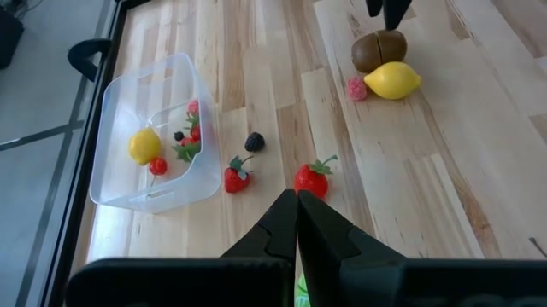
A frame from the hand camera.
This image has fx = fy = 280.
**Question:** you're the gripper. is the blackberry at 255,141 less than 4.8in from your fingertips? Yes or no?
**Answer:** no

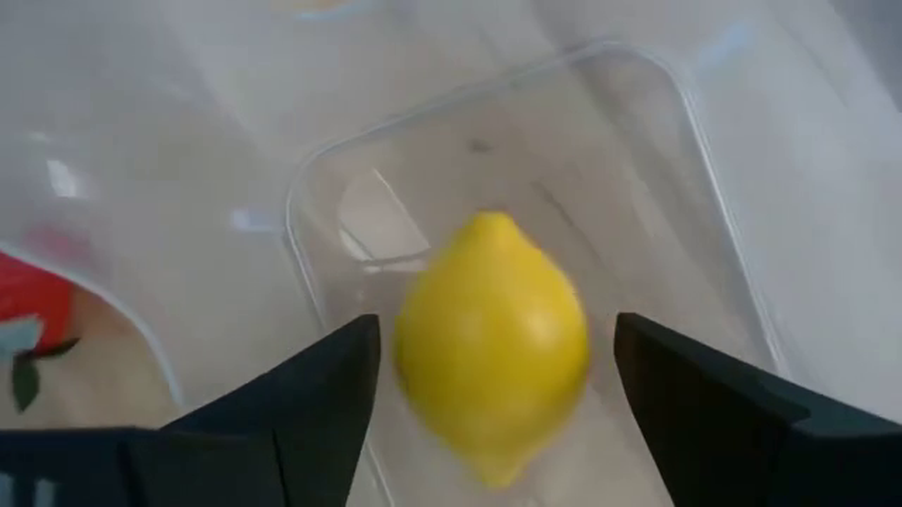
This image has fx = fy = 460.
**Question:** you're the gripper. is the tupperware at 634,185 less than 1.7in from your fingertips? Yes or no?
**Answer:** no

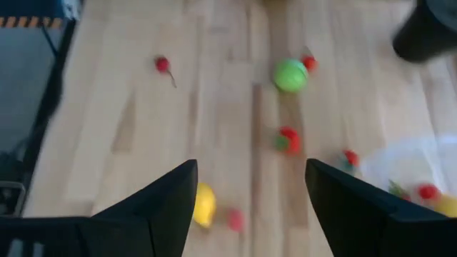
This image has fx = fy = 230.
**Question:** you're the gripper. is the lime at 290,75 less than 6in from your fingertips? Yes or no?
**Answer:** no

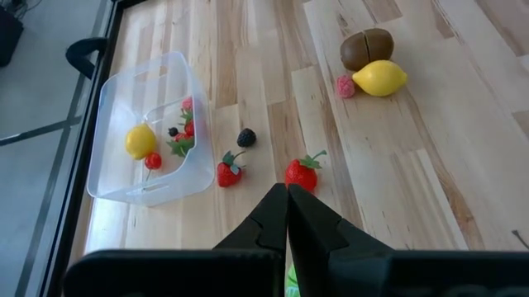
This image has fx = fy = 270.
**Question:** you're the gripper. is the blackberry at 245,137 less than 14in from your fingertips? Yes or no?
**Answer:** yes

